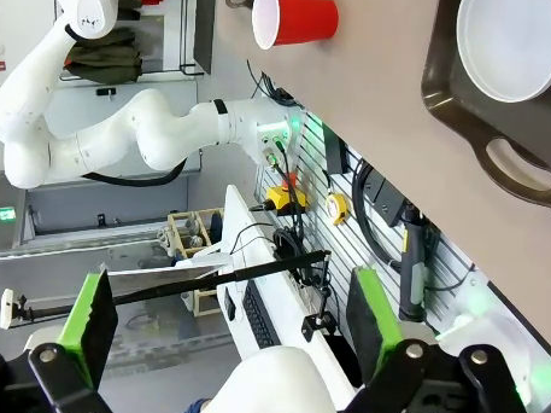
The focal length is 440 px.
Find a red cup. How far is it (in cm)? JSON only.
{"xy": [288, 17], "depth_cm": 58.3}
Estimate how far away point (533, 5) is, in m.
0.296
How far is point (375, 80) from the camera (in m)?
0.555
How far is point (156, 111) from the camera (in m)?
1.033
